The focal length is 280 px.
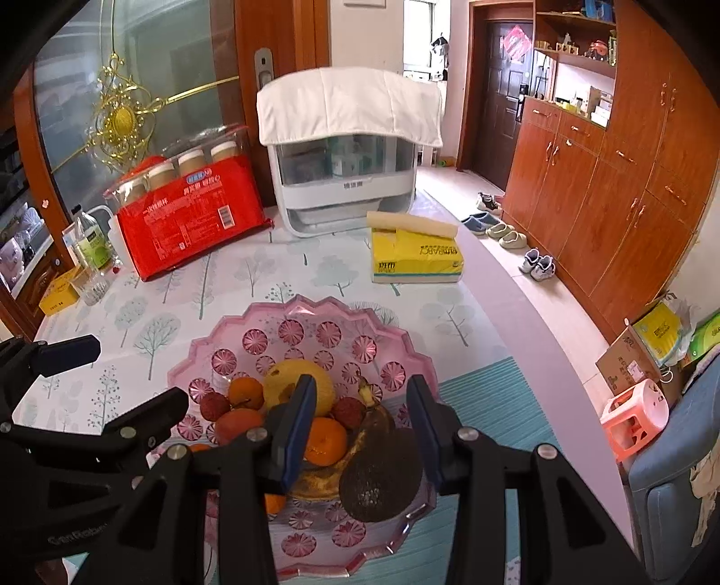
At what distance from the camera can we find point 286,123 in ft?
1.018

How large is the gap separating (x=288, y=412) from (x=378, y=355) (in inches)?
7.43

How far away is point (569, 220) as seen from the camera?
51.00 inches

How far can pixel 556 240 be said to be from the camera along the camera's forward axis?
4.757 ft

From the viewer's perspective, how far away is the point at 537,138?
1.285 metres

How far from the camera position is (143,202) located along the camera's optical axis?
1.161 feet

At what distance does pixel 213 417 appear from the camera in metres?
0.226

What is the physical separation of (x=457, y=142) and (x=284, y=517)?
3.393 m

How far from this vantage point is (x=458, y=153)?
8.668 feet

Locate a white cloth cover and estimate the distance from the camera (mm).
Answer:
(349, 101), 318 mm

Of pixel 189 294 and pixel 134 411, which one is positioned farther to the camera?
pixel 189 294

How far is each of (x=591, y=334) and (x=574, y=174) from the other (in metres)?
0.962

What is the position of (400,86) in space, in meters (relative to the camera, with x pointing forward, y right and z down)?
(0.327, 0.063, -0.355)

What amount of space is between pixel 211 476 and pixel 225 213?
0.494m

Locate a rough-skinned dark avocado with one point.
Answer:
(380,477)

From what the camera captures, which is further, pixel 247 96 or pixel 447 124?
pixel 447 124

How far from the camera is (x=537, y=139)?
1290 mm

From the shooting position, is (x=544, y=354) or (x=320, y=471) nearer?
(x=320, y=471)

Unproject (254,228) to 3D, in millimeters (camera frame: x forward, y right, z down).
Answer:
(526, -223, -169)
